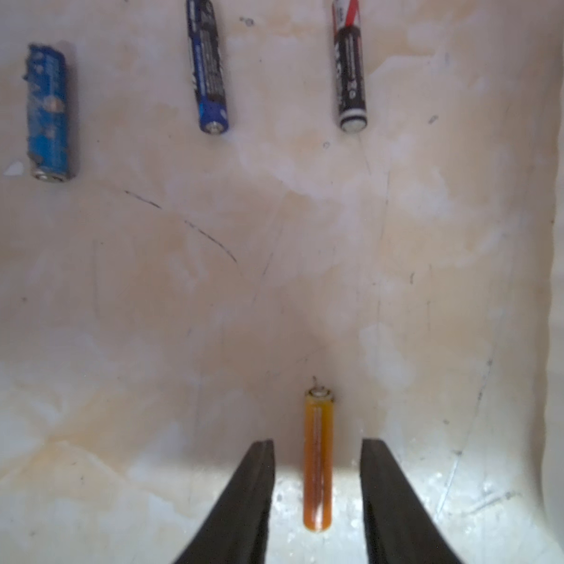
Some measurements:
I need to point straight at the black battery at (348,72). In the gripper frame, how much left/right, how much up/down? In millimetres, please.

Right by 12 mm, up by 98 mm

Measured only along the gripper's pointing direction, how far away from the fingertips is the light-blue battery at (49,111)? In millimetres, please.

Approximately 59 mm

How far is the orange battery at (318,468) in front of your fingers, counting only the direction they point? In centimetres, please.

Approximately 0.8 cm

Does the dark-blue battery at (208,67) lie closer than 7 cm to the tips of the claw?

No

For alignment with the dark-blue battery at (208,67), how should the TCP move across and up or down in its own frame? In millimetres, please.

Left by 37 mm, up by 100 mm

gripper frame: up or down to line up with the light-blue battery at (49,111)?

Up

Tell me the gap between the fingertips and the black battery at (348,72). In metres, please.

Approximately 0.121 m

